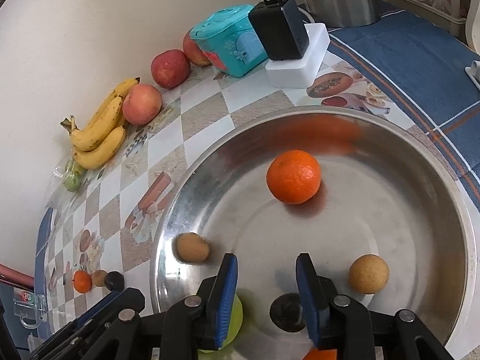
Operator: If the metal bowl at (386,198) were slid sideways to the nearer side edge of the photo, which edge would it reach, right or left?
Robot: right
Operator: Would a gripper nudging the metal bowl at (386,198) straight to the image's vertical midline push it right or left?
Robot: left
